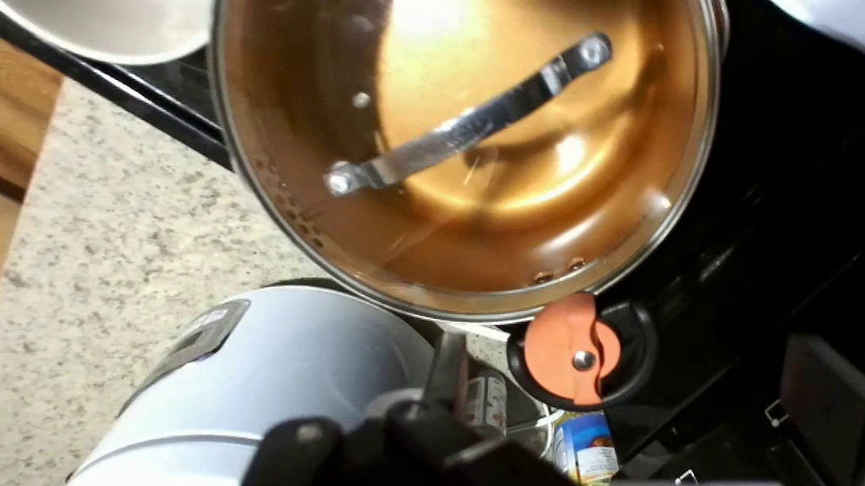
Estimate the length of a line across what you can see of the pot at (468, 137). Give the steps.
Physical span ≈ 22.0 cm
Edges: (234, 161), (704, 161)
Span in the image = 704 − 234 = 470 px
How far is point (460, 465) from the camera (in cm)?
9.2
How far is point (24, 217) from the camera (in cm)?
49.6
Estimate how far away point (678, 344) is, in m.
0.471
